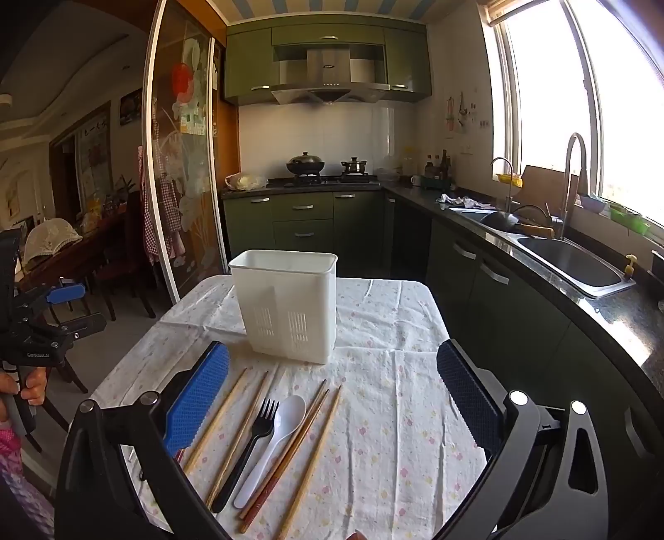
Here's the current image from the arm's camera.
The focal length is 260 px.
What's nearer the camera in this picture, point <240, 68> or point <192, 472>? point <192, 472>
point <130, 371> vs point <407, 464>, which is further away point <130, 371>
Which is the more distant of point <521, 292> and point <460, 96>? point <460, 96>
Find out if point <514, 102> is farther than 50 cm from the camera yes
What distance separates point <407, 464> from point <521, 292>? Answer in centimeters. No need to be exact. about 51 cm
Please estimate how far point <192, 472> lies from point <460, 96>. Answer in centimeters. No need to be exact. about 225 cm
